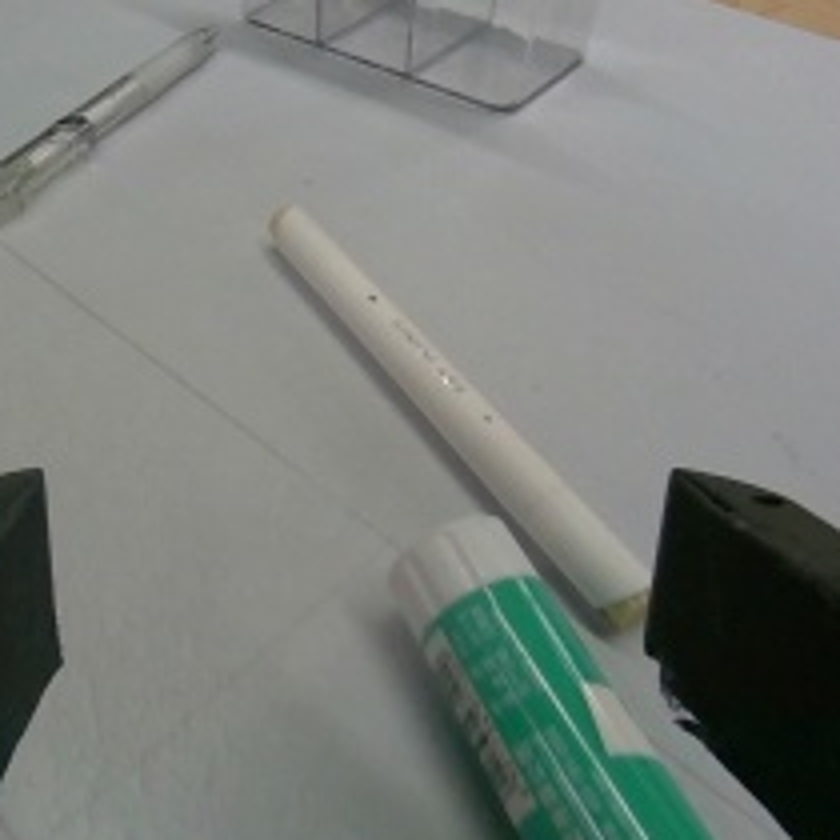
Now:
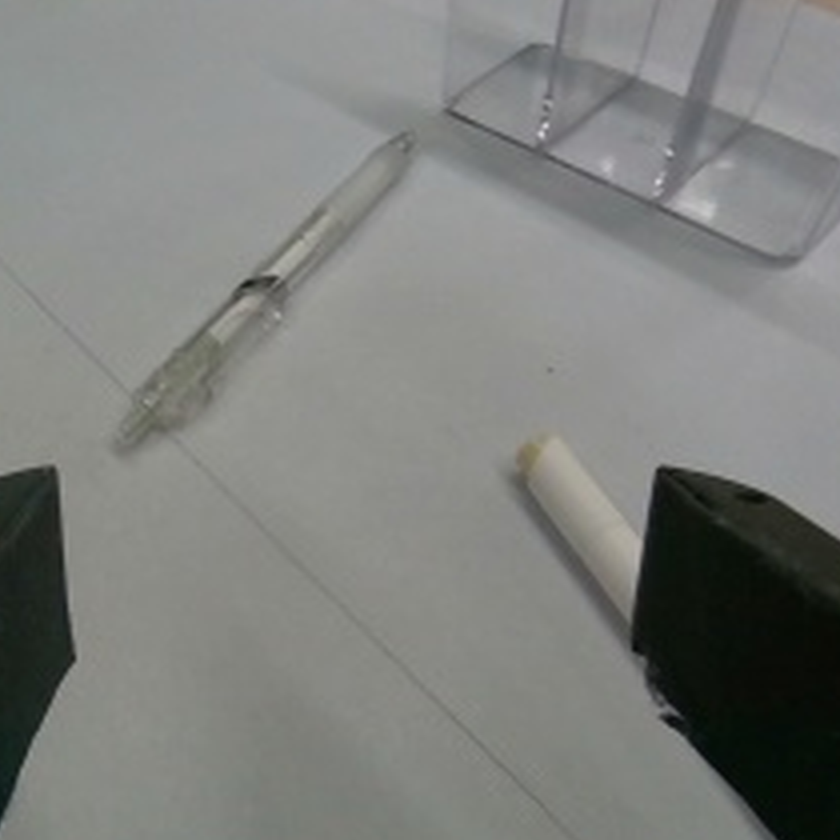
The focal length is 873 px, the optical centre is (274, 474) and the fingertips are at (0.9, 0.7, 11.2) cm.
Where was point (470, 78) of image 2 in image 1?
out of view
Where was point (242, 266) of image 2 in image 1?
[56, 115]
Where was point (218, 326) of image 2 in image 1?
[32, 150]
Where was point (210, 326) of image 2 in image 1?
[25, 149]
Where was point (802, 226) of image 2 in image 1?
[522, 86]
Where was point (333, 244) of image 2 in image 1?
[140, 105]
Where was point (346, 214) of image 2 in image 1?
[152, 81]
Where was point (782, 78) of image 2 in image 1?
out of view
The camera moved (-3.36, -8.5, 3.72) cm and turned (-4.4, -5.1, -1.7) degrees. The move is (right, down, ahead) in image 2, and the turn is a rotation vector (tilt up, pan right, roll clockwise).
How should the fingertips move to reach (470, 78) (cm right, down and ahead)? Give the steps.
In image 1: out of view, so can't triangulate
Depth ≈ 28.1 cm
Right of the camera = (x − centre x) × depth ÷ focal length = (470 − 274) × 28.1 ÷ 873 = 6.3 cm
Down from the camera = (y − centre y) × depth ÷ focal length = (78 − 474) × 28.1 ÷ 873 = -12.7 cm
From the fingertips = (right, down, depth) − fingertips = (6.3, -12.7, 28.1) − (0.9, 0.7, 11.2) = (5.4, -13.4, 16.9) cm
Between the fingers? no
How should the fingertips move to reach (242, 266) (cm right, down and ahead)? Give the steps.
In image 1: (56, 115)
Lens distortion: small
Without the rotation = (56, 115) rotated by (4.4, 5.1, 1.7) degrees = (143, 36)
Shift in y = 36 − 266 = -230 px
Pixels from centre = 36 − 474 = -438 px
Depth = (focal length × move down − pixels from centre × move ahead) ÷ shift = (873 × (-8.5) − (-438) × 3.72) ÷ (-230) = (-7420.5 − (-1629.36)) ÷ (-230) = -5791.14 ÷ (-230) = 25.2 cm
Right of the camera = (x − centre x) × depth ÷ focal length = (242 − 274) × 25.2 ÷ 873 = -0.9 cm
Down from the camera = (y − centre y) × depth ÷ focal length = (266 − 474) × 25.2 ÷ 873 = -6.0 cm
From the fingertips = (right, down, depth) − fingertips = (-0.9, -6.0, 25.2) − (0.9, 0.7, 11.2) = (-1.8, -6.7, 14.0) cm
Between the fingers? no
